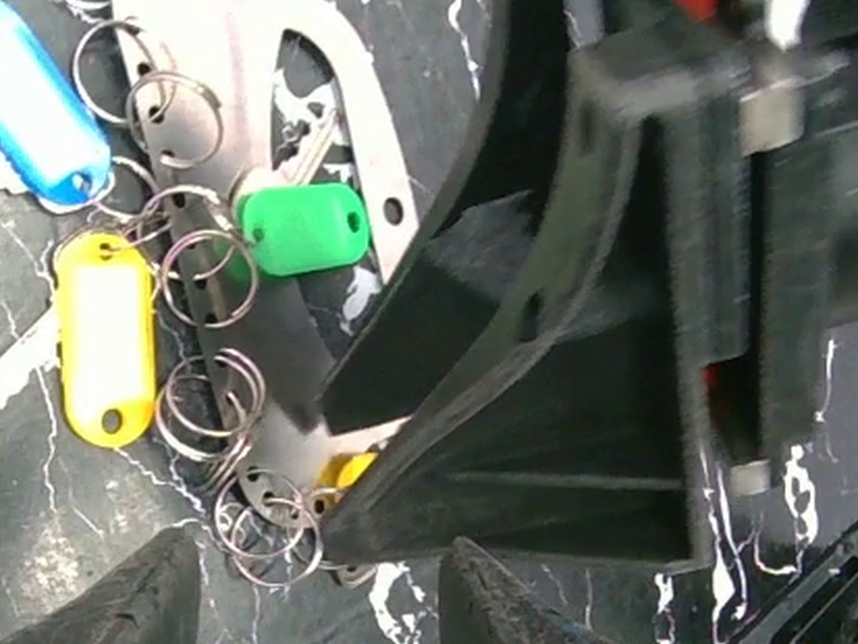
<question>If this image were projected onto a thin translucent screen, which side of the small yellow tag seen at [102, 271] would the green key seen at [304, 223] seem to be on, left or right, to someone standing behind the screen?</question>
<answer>Left.</answer>
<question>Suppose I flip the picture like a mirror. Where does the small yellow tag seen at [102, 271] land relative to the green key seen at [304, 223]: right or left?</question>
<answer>Right.</answer>
